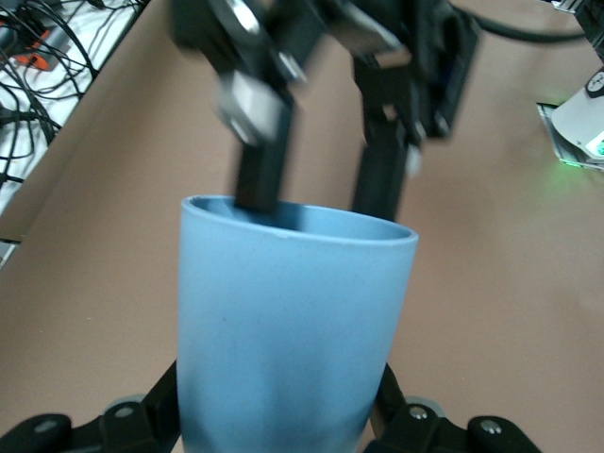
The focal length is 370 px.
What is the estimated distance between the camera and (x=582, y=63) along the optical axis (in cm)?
95.8

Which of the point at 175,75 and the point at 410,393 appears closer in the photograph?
the point at 410,393

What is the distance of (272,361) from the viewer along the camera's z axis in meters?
0.107

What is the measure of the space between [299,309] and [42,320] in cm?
44.2

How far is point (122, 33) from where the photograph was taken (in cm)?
69.0

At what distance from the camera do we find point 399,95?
0.191 m

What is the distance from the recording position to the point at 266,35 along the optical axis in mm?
131

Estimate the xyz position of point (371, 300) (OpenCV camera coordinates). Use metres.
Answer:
(0.020, 0.021, 0.108)

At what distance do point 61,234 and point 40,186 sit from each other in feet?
0.290

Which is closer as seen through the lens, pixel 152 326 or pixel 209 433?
pixel 209 433

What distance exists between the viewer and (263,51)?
132 millimetres

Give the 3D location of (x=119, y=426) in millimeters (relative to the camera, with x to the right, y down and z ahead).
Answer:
(-53, 56, 103)

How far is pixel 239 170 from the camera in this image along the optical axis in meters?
0.140

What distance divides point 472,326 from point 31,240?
597 mm

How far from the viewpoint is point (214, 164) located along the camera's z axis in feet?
1.899

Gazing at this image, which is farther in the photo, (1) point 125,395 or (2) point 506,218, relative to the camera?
(2) point 506,218

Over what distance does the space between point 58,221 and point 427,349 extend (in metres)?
0.519

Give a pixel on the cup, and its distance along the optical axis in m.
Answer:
[292,321], 0.104 m
